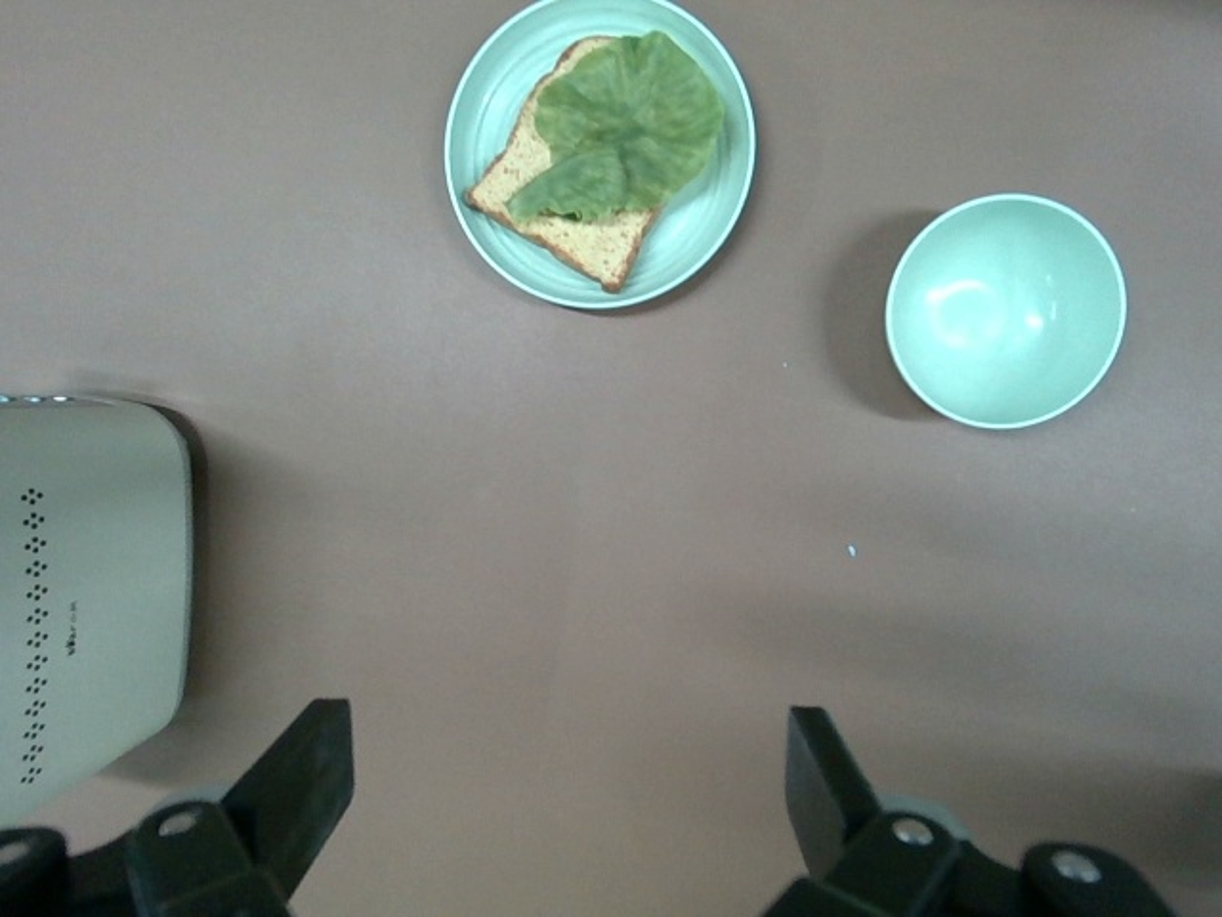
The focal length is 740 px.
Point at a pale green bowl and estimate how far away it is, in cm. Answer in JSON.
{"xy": [1007, 287], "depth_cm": 46.5}
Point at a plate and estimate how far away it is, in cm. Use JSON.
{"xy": [524, 48], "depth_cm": 48.0}
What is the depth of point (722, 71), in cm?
46.2
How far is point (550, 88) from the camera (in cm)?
46.1
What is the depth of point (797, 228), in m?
0.486
